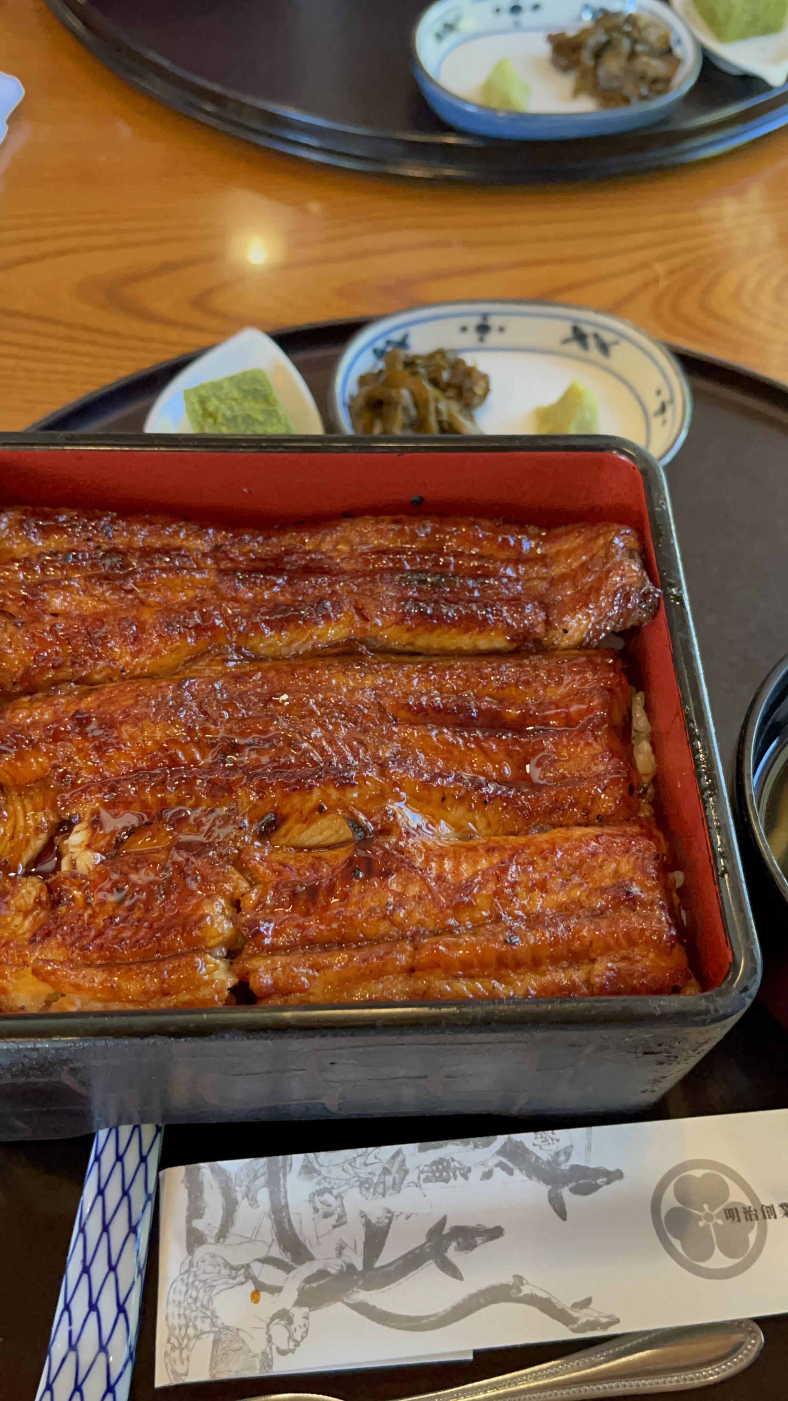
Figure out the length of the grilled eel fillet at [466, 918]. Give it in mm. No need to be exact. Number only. 94
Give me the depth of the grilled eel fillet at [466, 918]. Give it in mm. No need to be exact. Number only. 246
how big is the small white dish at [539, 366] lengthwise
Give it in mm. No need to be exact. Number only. 120
